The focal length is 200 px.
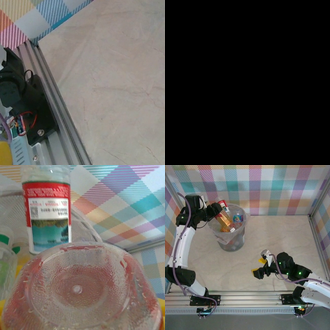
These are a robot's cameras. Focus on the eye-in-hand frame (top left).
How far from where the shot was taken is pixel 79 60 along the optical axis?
51.6 centimetres

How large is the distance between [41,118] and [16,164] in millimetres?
101

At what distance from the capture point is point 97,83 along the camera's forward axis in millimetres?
439

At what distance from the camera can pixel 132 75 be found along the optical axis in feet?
1.320

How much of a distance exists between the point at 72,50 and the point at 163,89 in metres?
0.290

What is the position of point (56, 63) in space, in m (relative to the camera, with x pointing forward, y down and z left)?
(0.560, -0.053, 0.070)

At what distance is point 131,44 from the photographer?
45.4 cm

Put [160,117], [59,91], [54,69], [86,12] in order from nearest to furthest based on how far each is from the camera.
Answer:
[160,117], [59,91], [54,69], [86,12]

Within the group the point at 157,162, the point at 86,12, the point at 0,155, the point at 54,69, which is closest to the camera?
the point at 0,155

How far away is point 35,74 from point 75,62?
0.119 metres

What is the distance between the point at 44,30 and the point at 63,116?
0.400 m

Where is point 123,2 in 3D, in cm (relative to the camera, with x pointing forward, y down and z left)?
(56.9, -23.4, -12.0)

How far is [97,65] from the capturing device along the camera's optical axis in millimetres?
472

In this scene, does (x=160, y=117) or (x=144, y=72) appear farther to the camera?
(x=144, y=72)

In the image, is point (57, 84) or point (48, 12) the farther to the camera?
point (48, 12)

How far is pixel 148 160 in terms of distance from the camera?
0.976 ft

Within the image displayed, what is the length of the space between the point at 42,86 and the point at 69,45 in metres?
0.140

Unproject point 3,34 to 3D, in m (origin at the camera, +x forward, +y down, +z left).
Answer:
(0.688, -0.158, 0.259)

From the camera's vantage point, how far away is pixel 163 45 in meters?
0.405

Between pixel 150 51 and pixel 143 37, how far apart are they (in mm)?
50

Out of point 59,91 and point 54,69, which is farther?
point 54,69

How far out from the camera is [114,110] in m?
0.378

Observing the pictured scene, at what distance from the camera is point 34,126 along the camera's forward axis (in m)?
0.443
